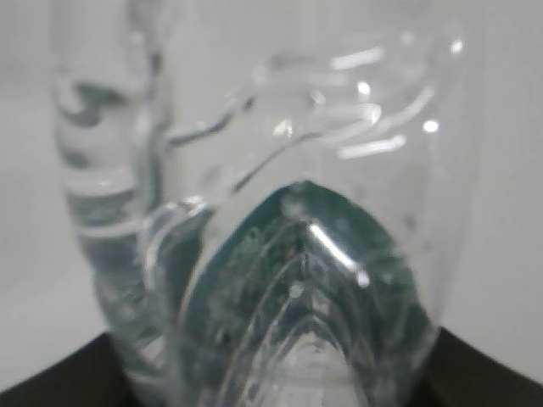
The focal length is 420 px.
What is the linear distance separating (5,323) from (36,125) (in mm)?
135

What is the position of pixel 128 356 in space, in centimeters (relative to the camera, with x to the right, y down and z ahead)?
(-2.6, 3.0, 7.4)

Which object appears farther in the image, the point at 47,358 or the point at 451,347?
the point at 47,358

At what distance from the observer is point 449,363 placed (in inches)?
2.73

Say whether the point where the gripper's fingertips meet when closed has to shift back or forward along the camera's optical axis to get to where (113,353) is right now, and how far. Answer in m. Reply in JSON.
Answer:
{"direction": "back", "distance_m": 0.048}

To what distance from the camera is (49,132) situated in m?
0.304

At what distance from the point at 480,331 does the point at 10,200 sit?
0.340 m

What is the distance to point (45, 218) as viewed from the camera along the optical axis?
0.309m

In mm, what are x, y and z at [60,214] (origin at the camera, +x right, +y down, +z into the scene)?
(-164, 20, 324)

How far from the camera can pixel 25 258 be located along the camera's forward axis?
293mm

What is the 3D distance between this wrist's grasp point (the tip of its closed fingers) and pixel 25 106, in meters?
0.244

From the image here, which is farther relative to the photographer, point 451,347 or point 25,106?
point 25,106

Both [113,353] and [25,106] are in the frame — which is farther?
[25,106]

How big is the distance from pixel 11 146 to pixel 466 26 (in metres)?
0.346

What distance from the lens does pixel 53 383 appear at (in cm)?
6.3

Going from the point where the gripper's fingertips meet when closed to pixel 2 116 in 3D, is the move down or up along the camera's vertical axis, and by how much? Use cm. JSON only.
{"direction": "up", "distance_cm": 7.0}

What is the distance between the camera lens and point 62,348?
1.104 feet

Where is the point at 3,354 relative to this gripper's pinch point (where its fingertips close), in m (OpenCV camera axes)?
(-0.177, 0.085, 0.156)

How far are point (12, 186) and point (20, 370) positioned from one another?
0.131 m

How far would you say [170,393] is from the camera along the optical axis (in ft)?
0.287

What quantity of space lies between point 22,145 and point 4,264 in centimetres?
7.9

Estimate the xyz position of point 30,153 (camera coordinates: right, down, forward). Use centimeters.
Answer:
(-16.7, -2.4, 28.8)

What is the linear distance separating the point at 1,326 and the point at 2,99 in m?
0.147

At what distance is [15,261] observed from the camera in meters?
0.285

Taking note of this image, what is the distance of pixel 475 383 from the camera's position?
63 mm
